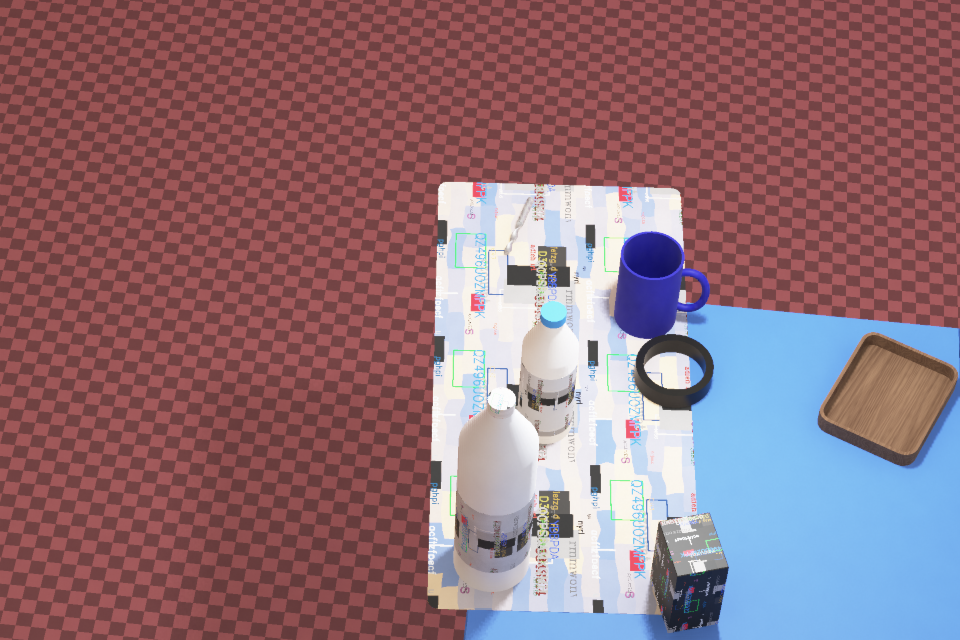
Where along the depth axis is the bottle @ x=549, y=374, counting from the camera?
3.01 meters
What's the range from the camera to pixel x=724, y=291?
4.50 meters
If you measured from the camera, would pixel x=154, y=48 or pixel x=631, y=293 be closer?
pixel x=631, y=293
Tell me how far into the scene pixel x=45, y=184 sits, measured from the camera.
4.60 meters
